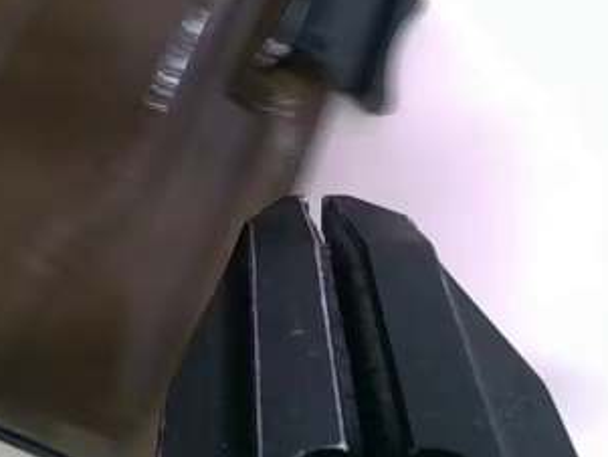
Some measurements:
Measured in 3D, the distance from pixel (362, 29) to pixel (324, 362) is 11 cm.
Ranking pixel (330, 27) and pixel (497, 348) by depth, the farther comes out as pixel (330, 27).
The image puts pixel (324, 362) at a depth of 7 cm.
